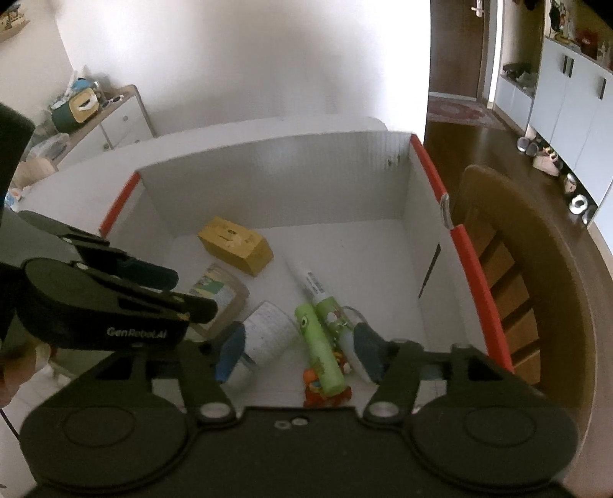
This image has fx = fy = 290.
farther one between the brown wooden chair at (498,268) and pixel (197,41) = pixel (197,41)
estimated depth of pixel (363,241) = 28.5 cm
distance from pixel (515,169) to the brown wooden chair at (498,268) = 177.5 cm
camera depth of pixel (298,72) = 95.2 cm
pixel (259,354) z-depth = 19.4 cm
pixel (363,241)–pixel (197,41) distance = 112.5 cm
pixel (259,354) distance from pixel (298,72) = 111.5 cm
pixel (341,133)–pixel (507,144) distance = 230.2 cm
